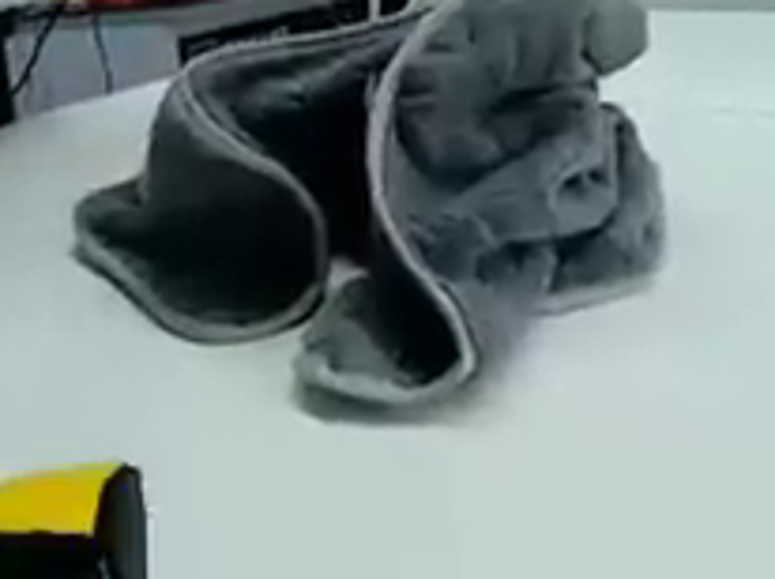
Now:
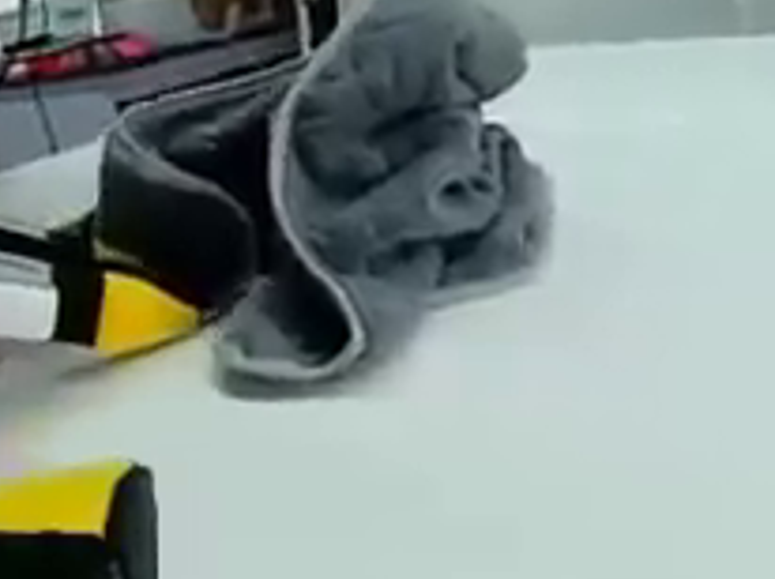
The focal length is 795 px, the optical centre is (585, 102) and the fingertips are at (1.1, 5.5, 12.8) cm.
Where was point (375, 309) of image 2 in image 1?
[483, 319]
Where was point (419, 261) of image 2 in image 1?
[531, 262]
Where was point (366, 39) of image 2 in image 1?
[483, 7]
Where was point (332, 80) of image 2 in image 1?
[445, 52]
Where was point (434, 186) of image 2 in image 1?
[554, 178]
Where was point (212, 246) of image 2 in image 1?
[285, 234]
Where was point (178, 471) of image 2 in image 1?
[239, 490]
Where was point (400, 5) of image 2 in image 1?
out of view
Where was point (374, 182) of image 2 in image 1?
[486, 171]
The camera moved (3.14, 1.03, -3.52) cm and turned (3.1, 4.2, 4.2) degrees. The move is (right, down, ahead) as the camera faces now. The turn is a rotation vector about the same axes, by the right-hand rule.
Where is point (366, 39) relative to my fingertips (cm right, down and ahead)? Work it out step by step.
Match in image 1: (483, 7)
Lens distortion: too large to triangulate
Depth ≈ 32.8 cm
Right of the camera ≈ -9.3 cm
Down from the camera ≈ -2.7 cm
Offset = (right, down, depth) − fingertips = (-9.3, -2.7, 32.8) − (1.1, 5.5, 12.8) = (-10.4, -8.2, 20.0) cm
If I closed now, would that point be between the fingertips? no
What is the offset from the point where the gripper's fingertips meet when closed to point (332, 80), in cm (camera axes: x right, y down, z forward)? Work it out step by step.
Match in image 1: (445, 52)
Lens distortion: too large to triangulate
Depth ≈ 31.6 cm
Right of the camera ≈ -10.4 cm
Down from the camera ≈ -0.9 cm
Offset = (right, down, depth) − fingertips = (-10.4, -0.9, 31.6) − (1.1, 5.5, 12.8) = (-11.5, -6.4, 18.8) cm
If I closed now, would that point be between the fingertips? no
